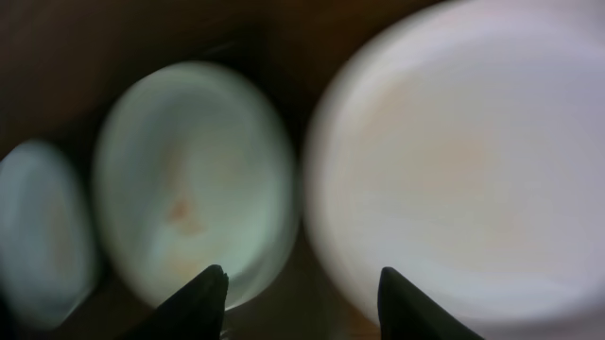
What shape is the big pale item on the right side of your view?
It has a rounded shape, like a circle or oval, and is cut off by the edge of the view.

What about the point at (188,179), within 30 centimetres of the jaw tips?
Yes

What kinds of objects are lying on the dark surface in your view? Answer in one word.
Dishes

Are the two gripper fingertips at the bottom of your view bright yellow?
No, the gripper fingertips are black.

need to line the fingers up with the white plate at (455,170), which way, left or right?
Right

